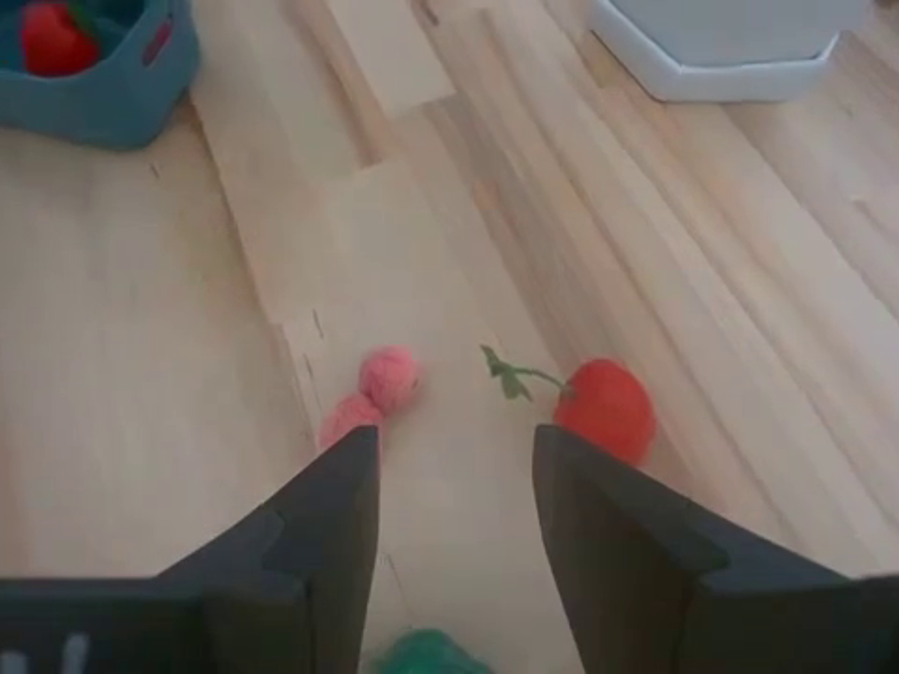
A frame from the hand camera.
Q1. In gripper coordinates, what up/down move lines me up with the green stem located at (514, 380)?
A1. Down 5.3 cm.

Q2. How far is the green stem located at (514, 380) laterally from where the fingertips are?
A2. Right 3.5 cm.

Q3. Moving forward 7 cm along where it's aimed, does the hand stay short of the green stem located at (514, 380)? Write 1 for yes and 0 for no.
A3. 1

